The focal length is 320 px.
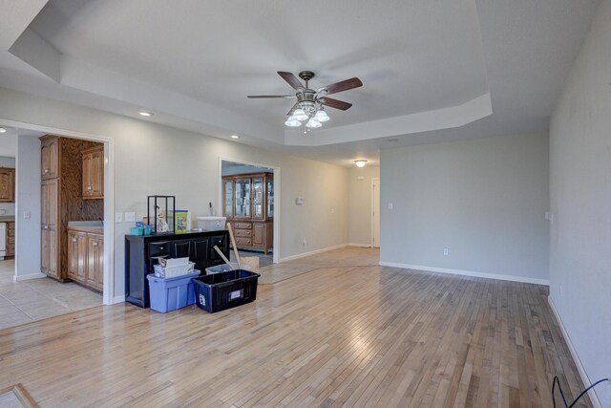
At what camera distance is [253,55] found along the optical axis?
3.09 m

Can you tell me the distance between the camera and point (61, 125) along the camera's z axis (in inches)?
140

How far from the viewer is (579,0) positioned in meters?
1.87

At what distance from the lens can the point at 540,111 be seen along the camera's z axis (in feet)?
12.9

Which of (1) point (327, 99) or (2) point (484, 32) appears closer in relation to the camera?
(2) point (484, 32)

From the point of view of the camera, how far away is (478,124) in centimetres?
458

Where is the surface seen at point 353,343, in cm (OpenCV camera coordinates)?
(44, 126, 288)

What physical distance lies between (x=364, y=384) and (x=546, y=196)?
4.53m

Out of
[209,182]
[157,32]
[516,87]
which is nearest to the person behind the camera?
[157,32]

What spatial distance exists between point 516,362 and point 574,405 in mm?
524

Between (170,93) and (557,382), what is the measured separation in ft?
15.6

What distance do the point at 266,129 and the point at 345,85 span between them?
2816 mm

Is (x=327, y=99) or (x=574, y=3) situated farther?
(x=327, y=99)

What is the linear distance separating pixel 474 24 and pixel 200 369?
3405 mm

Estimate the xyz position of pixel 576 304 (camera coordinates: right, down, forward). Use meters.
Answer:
(2.20, 0.81, 2.59)

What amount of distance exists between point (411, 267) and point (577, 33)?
4634 millimetres

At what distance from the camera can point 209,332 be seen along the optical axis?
10.2 feet

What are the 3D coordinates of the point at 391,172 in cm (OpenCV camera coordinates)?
(174, -63, 641)

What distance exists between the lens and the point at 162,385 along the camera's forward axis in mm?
2201

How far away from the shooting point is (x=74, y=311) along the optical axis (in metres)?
3.66

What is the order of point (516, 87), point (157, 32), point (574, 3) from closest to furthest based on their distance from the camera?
point (574, 3) → point (157, 32) → point (516, 87)

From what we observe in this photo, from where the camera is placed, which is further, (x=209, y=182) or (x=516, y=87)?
(x=209, y=182)

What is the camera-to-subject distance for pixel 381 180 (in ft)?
21.4
